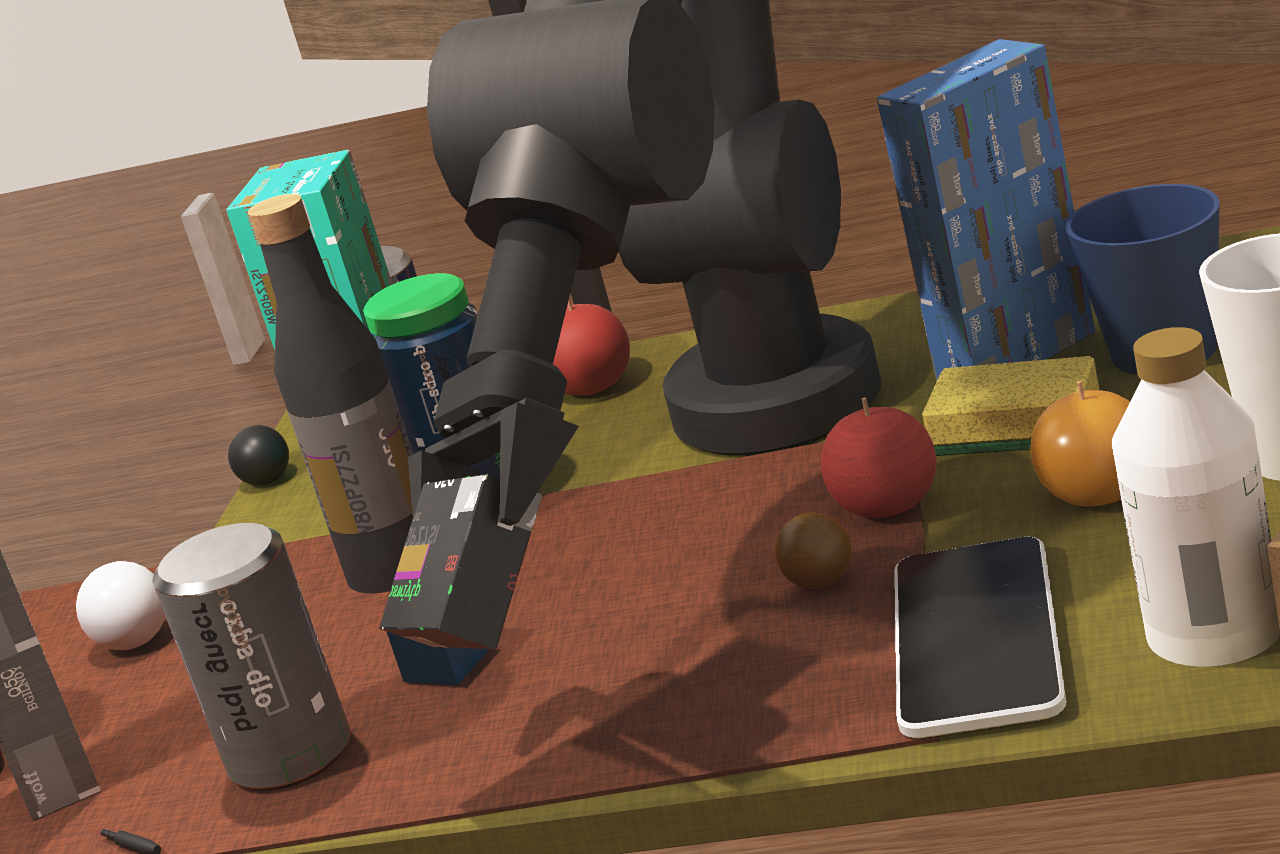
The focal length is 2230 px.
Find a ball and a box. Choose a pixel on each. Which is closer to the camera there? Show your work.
Ball: at (258, 455), depth ~ 145.0 cm
Box: at (987, 208), depth ~ 129.6 cm
Comparison: 129.6 < 145.0
Answer: box
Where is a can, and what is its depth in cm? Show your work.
Position in the image: (252, 655)
Edges: (206, 531), (300, 782)
Size in the image = sqrt((300 - 206)**2 + (782 - 531)**2) = 268 px
Actual size ~ 13.4 cm
Distance from the camera = focal length * actual size / size in the image = 2230 * 13.4 / 268 = 111.5 cm
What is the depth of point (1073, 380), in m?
1.251
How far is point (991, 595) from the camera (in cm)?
110.0
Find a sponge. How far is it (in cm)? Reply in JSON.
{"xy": [999, 402], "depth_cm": 124.9}
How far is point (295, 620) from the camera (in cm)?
109.6
